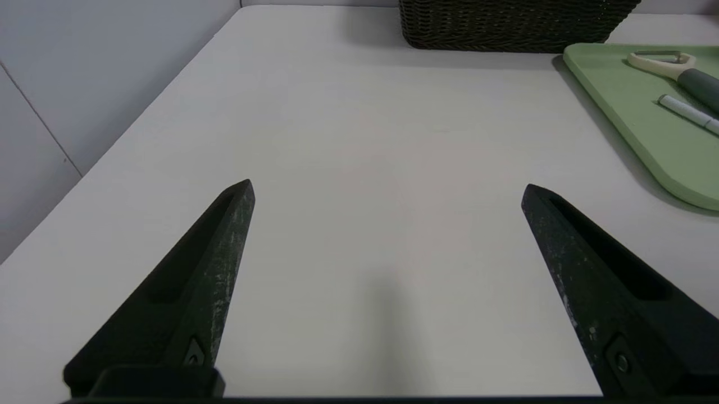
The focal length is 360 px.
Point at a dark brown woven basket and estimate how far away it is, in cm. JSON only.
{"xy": [492, 26], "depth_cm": 40.4}
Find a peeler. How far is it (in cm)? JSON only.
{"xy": [675, 68], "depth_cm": 37.0}
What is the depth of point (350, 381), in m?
0.165
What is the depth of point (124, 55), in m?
0.330
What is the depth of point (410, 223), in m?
0.235
